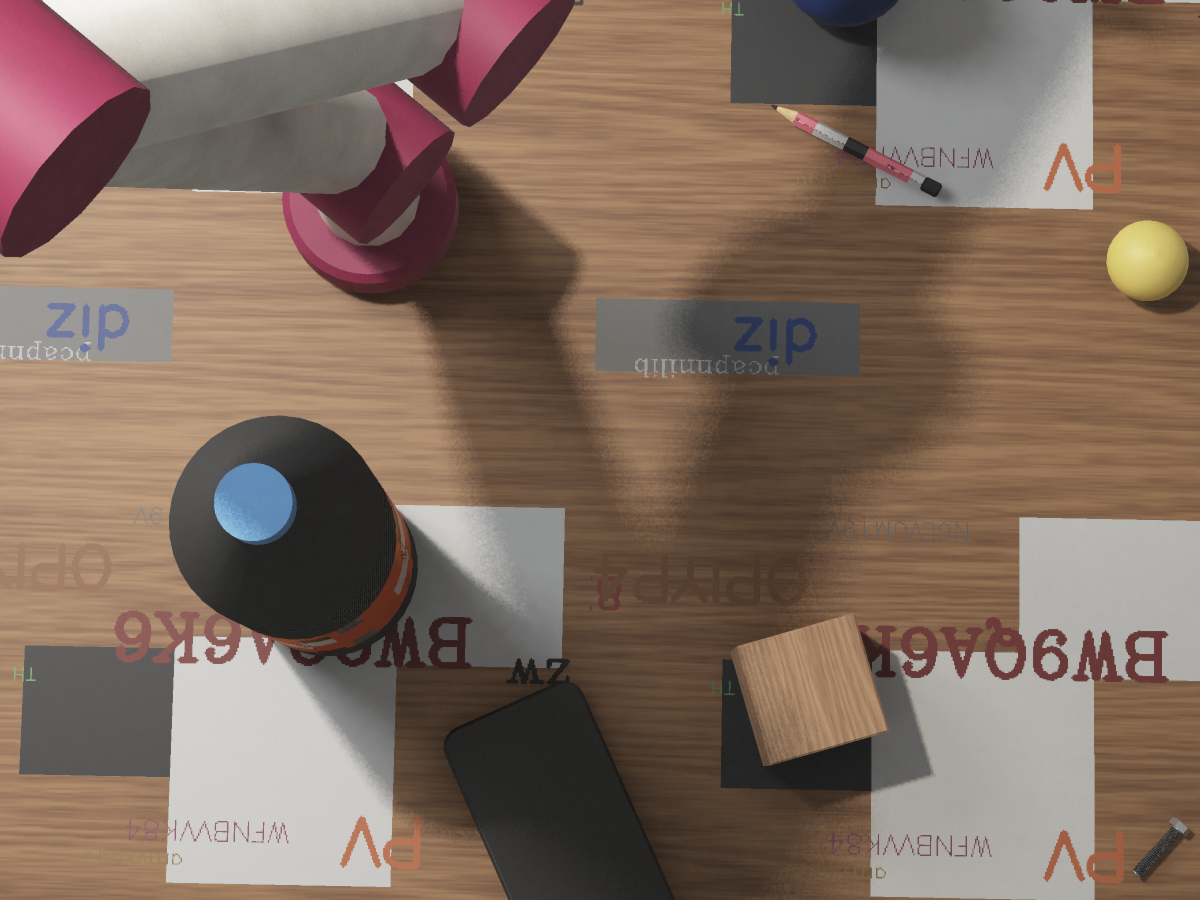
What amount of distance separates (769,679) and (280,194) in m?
0.348

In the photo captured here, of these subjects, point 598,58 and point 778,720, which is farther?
point 598,58

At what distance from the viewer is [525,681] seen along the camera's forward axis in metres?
1.351

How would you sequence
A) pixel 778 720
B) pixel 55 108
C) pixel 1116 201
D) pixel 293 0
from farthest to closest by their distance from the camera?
pixel 1116 201
pixel 778 720
pixel 293 0
pixel 55 108

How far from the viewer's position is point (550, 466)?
4.474 ft

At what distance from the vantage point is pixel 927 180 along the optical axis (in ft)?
4.510

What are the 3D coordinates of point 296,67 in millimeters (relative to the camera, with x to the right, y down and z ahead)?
(-99, -125, 898)

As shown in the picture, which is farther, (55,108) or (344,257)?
(344,257)

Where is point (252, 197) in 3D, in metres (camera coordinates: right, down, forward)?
(-0.174, -0.127, 1.379)

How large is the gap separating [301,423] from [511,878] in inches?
12.18

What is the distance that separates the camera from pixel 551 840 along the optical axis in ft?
4.373

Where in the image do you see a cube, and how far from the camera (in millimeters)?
[809, 690], 1293 millimeters

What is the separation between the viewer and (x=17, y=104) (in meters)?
0.782

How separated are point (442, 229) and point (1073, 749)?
401mm

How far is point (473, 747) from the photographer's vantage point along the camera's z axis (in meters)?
1.338

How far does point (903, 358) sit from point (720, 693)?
19.0 cm

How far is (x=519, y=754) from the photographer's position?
1.338 m

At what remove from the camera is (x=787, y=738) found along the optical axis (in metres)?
1.290

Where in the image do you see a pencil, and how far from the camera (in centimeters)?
(861, 151), 137.7 centimeters
